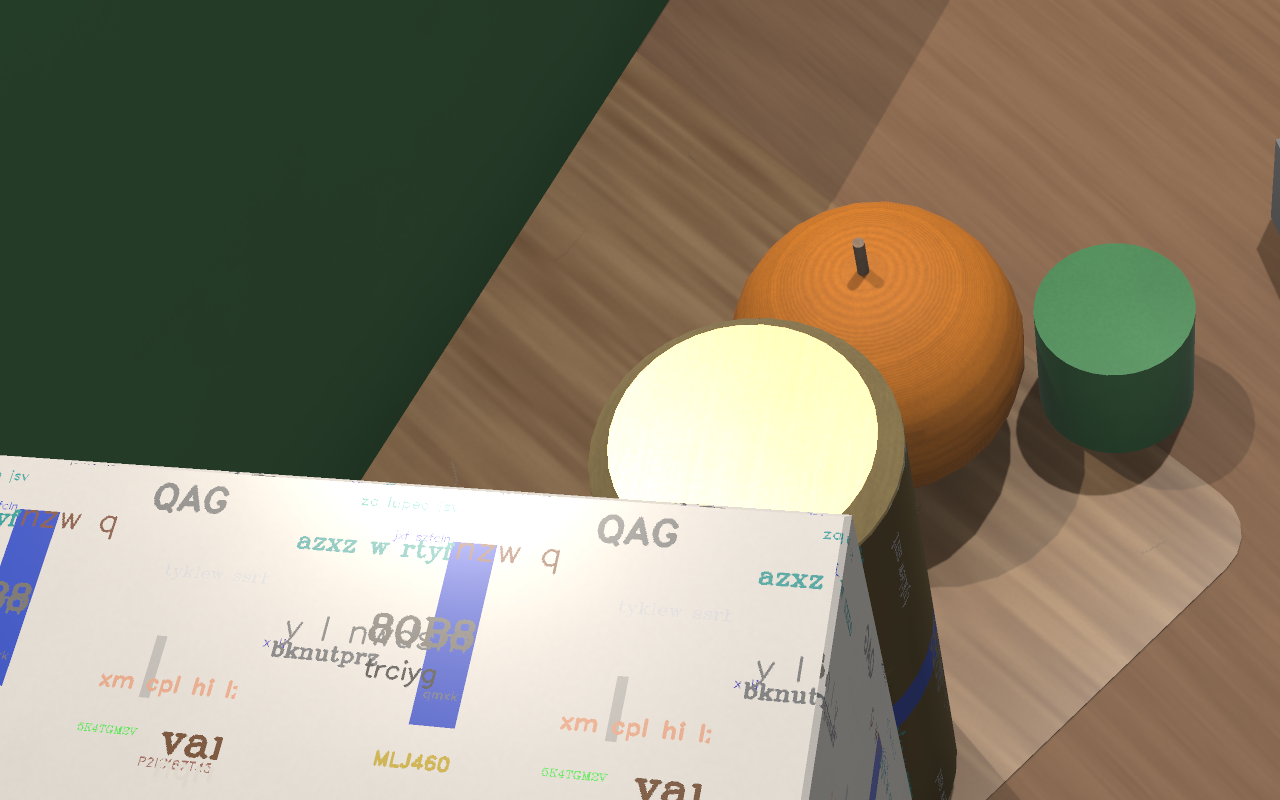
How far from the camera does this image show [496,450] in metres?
0.58

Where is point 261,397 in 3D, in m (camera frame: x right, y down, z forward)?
(-0.081, -0.001, 0.528)

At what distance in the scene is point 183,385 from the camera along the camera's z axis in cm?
50.0

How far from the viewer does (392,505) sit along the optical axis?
322mm

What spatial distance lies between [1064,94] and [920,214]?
93 mm

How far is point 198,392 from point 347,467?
0.07m

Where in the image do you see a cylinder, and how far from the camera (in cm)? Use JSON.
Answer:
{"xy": [1115, 347], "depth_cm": 52.4}

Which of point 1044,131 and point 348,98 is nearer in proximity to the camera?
point 348,98

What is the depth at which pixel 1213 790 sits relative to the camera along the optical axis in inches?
19.79

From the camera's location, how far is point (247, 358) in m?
0.52

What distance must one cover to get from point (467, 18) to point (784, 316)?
0.10 m

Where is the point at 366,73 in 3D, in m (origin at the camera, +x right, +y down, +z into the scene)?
(-0.058, -0.069, 0.522)

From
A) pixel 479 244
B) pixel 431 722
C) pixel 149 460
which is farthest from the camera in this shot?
pixel 479 244

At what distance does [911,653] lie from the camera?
0.44 metres

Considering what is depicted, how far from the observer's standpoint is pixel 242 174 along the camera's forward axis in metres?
0.49

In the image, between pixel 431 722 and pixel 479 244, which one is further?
pixel 479 244

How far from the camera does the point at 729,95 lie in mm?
621
